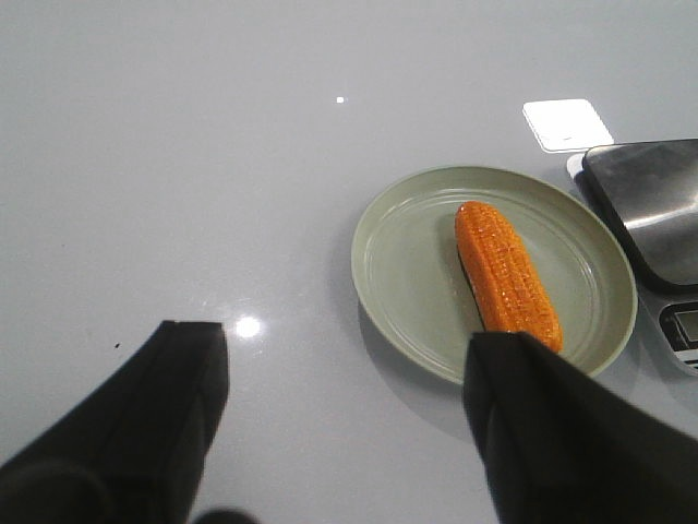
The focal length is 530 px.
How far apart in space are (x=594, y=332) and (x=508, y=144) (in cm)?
20.4

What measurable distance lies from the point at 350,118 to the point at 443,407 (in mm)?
293

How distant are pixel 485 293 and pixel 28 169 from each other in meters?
0.395

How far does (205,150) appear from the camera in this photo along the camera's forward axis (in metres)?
0.487

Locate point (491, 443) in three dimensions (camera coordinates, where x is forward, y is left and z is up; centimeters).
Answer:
(9.4, -2.5, -3.6)

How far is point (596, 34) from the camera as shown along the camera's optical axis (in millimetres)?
630

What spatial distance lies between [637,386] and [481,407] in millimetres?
310

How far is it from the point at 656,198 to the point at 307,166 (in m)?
0.281

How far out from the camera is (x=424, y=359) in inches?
13.50

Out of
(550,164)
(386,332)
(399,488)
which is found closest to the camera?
(399,488)

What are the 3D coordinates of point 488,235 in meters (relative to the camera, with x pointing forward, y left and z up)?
(0.376, -0.097, 0.002)

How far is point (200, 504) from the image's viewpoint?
0.997 feet

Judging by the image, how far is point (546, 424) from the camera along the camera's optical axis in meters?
0.085

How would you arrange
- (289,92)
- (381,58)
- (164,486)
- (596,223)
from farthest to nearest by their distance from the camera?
1. (381,58)
2. (289,92)
3. (596,223)
4. (164,486)

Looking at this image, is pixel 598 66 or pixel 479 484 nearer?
pixel 479 484

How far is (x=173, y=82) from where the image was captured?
549 millimetres

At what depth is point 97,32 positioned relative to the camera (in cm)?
60.3

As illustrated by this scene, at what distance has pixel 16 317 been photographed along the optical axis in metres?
0.376

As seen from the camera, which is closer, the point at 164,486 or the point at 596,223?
the point at 164,486

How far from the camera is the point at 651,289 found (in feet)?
1.221

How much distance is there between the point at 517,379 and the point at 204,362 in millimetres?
56

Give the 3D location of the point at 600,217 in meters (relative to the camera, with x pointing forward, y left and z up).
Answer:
(0.416, -0.194, 0.015)

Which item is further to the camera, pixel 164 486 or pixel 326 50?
pixel 326 50
